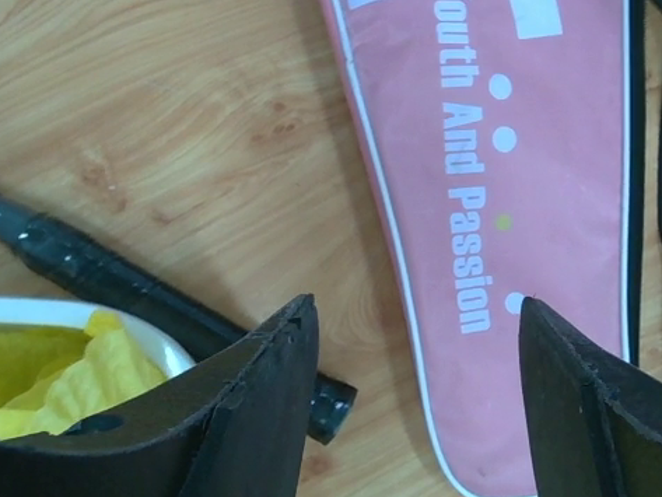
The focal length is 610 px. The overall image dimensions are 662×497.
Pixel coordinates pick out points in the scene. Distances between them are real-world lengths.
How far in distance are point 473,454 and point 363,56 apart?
7.45 inches

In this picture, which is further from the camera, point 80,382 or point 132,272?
point 132,272

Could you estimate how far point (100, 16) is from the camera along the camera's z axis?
30.6 centimetres

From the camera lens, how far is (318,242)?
11.98 inches

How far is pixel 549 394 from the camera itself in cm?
10.7

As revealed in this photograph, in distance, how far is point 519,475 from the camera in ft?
0.915

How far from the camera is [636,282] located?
0.284 m

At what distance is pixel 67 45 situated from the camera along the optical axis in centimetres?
30.5

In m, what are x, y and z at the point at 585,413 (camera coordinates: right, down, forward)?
(0.037, 0.024, 0.084)

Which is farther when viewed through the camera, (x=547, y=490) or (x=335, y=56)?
(x=335, y=56)

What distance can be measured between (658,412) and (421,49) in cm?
21.9

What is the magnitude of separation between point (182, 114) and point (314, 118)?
0.063 m

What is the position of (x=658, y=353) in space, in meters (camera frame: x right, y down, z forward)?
(0.176, 0.057, 0.304)

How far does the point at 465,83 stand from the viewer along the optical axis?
0.266m

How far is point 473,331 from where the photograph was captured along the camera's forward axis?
27.6cm

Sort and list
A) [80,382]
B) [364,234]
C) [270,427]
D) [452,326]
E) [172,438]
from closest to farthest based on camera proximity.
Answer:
[172,438] → [270,427] → [80,382] → [452,326] → [364,234]

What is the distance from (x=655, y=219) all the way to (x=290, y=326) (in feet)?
0.860

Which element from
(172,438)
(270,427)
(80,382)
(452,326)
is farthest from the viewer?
(452,326)

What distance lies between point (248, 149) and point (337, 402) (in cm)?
12.9

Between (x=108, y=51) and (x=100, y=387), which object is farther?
(x=108, y=51)

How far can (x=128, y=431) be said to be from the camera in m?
0.073

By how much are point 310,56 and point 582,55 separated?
0.135 metres

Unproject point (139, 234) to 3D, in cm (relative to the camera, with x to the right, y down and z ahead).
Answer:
(-8.9, -0.7, 30.4)
